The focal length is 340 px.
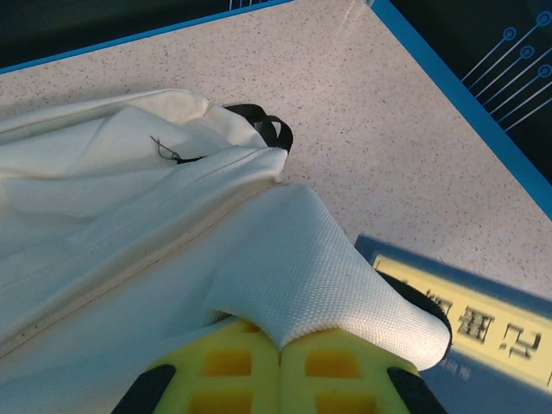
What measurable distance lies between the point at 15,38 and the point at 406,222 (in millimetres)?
521

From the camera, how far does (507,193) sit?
0.486m

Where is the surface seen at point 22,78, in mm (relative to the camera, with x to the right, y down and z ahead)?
(-295, -150, 388)

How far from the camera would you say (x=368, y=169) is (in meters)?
0.446

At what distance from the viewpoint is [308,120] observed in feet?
1.495

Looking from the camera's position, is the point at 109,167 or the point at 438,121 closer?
the point at 109,167

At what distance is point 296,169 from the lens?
42.2 centimetres

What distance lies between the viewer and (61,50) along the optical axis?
0.421 meters

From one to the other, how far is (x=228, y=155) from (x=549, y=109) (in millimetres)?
488

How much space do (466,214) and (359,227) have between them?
164 millimetres

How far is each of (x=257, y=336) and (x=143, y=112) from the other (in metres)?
0.337

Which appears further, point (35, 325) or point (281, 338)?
point (35, 325)

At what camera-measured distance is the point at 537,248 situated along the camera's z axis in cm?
45.9

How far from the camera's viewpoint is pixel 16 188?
30.3 centimetres

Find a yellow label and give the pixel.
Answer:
(470, 315)

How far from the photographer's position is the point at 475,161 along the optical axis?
0.496m

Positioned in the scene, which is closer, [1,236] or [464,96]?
[1,236]

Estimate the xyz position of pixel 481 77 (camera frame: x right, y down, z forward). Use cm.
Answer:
(33.7, -21.2, 54.3)
